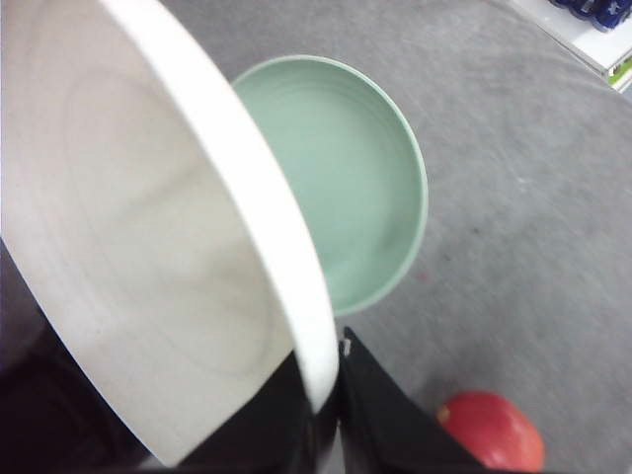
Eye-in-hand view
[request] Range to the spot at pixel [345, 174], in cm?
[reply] 35.4 centimetres
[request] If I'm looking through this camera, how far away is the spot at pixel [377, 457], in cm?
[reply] 7.0 centimetres
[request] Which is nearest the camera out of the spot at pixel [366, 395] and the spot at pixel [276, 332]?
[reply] the spot at pixel [366, 395]
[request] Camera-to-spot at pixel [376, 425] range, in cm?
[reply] 7.9 centimetres
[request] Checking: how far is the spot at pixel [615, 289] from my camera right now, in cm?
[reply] 49.7 centimetres
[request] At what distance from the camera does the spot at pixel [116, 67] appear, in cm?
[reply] 13.2 centimetres
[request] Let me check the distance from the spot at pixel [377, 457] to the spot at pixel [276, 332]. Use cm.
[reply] 7.9 centimetres
